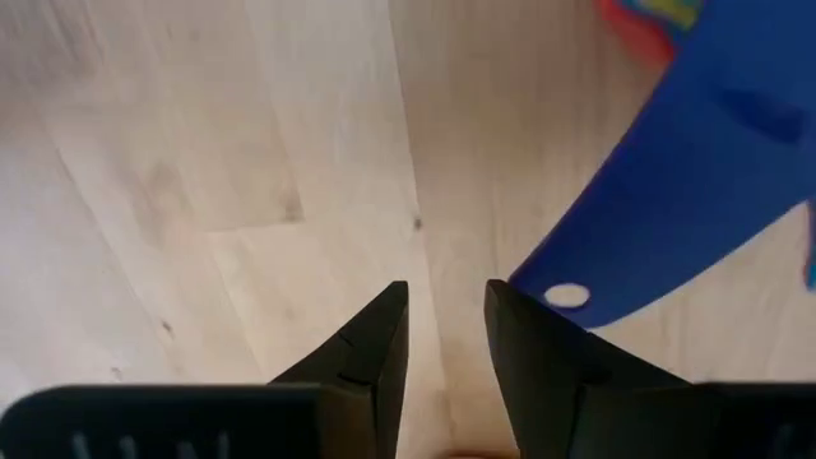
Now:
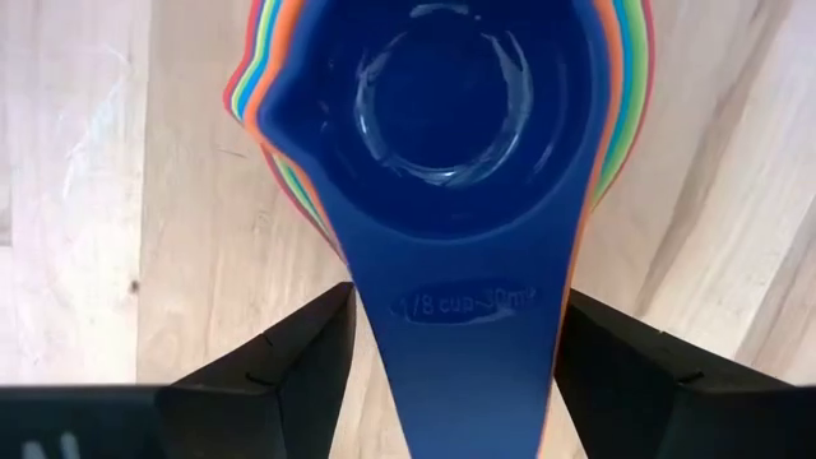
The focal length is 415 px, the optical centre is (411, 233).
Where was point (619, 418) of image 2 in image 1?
on the gripper
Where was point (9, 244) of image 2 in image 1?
[302, 218]
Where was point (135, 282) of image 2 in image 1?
[418, 220]
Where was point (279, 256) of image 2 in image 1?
[556, 151]
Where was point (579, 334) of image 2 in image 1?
on the gripper
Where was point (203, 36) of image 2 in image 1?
out of view
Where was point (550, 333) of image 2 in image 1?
on the gripper
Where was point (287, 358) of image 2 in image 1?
on the gripper
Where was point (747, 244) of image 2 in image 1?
out of view
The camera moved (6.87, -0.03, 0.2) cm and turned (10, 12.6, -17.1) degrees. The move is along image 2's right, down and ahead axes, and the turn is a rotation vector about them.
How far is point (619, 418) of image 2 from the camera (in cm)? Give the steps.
Match in image 1: it moves with the camera, so can't triangulate
Estimated depth: about 7.2 cm
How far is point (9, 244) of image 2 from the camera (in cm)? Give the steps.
Match in image 1: (302, 218)
Lens distortion: small
With the camera's turn undone = (302, 218) rotated by (-10, -12.6, 17.1) degrees = (197, 243)
Disparity in x = 197 - 9 = 188 px
Pixels from centre = 197 - 411 = -214 px
Depth = (focal length * move right - pixels from centre * move ahead) / disparity = (415 * 6.87 - (-214) * 0.2) / 188 = (2851.05 - (-42.8)) / 188 = 2893.85 / 188 = 15.4 cm
